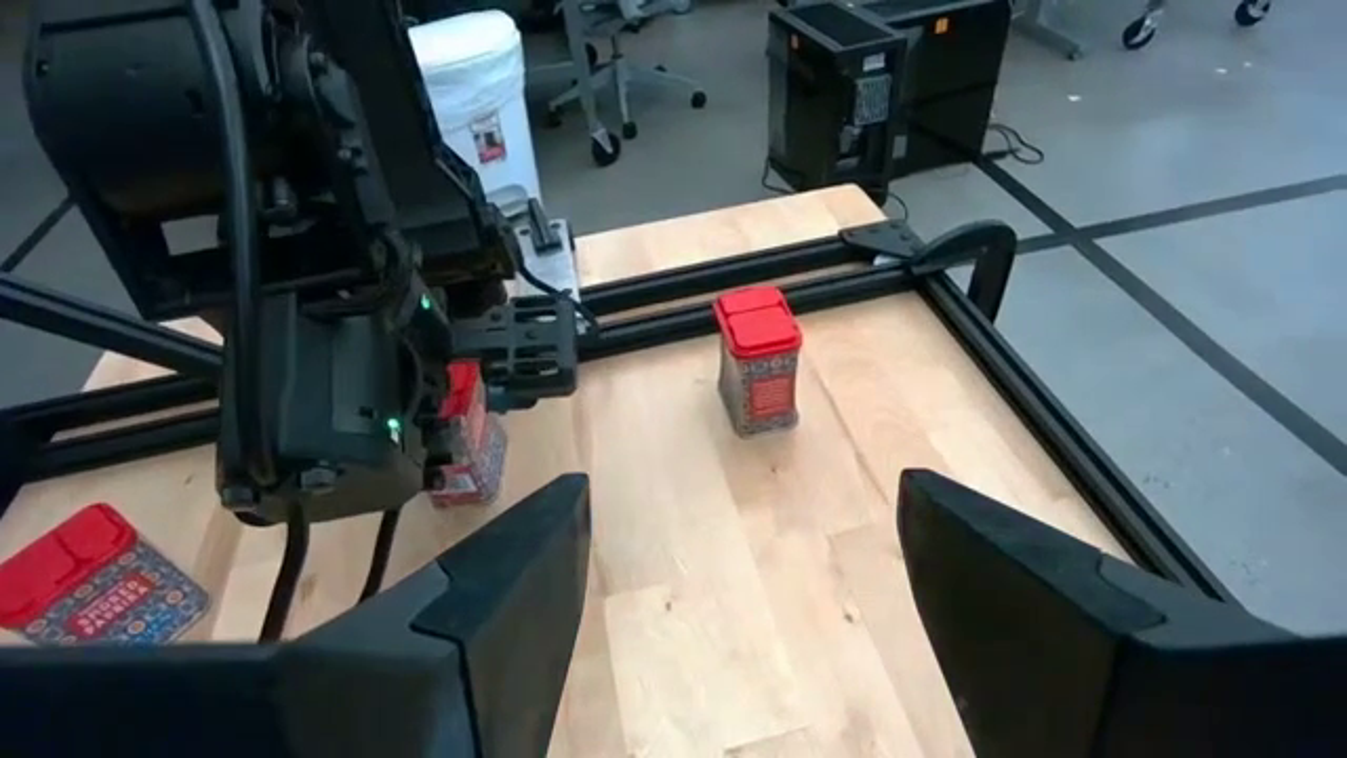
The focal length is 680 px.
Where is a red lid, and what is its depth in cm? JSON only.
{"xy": [72, 550], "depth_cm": 35.7}
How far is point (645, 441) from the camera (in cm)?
48.5
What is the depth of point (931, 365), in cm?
51.1
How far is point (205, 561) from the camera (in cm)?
44.2
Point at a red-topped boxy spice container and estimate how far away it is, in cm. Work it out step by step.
Position in the image: (760, 329)
Edges: (755, 287), (765, 429)
Apparent size = sqrt((765 - 755)^2 + (429 - 287)^2) = 142 px
Real size: about 9.8 cm
Depth = focal length * real size / apparent size = 680 * 9.8 / 142 = 46.9 cm
